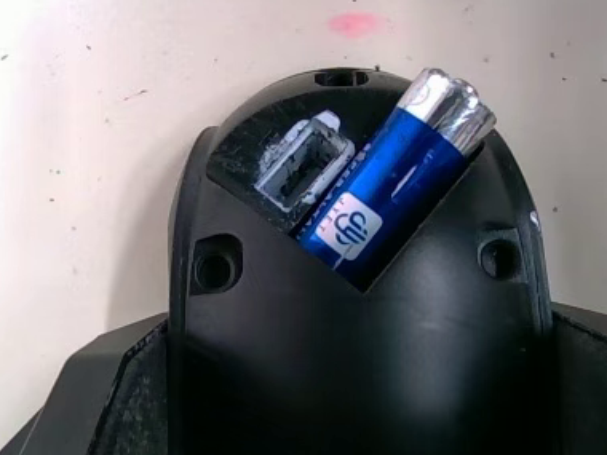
Give me the range from the camera to the battery at x=400, y=168. Use millimetres.

84 mm

How big is the battery at x=400, y=168 along its longest side, in millimetres?

31 mm

Looking at the battery at x=400, y=168, how wide is it, in millimetres?

12 mm

